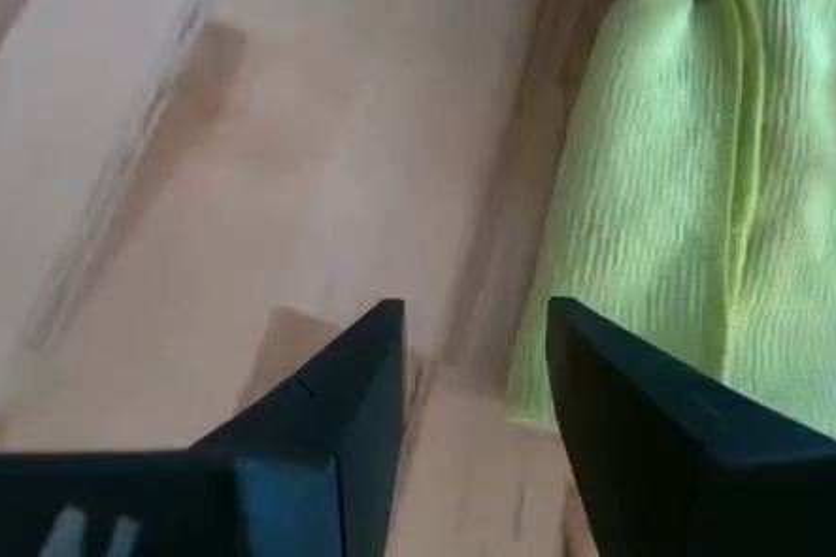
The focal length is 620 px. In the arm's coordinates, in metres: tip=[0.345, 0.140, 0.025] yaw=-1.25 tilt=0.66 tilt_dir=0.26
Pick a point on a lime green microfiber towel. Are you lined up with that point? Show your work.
Lime green microfiber towel: at (782, 227)
Spot straight below the gripper: (459, 342)
Gap right in the picture ≈ 0.083 m
Gap up in the picture ≈ 0.030 m
Picture right, in the arm's axes = (cos(yaw), sin(yaw)) = (cos(-1.25), sin(-1.25)) = (0.315, -0.949)
Picture up, in the arm's axes = (-sin(yaw), cos(yaw)) = (0.949, 0.315)
Move = gap right × picture right + gap up × picture up = 0.083 × (0.315, -0.949) + 0.030 × (0.949, 0.315) = (0.055, -0.069) m
Goal = tip + move = (0.345, 0.140) + (0.055, -0.069) = (0.400, 0.071) m
Distance to move = √(0.055² + (-0.069)²) = 0.088 m
Lined up (within 0.02 m)? 0.088 ≥ 0.02, so no
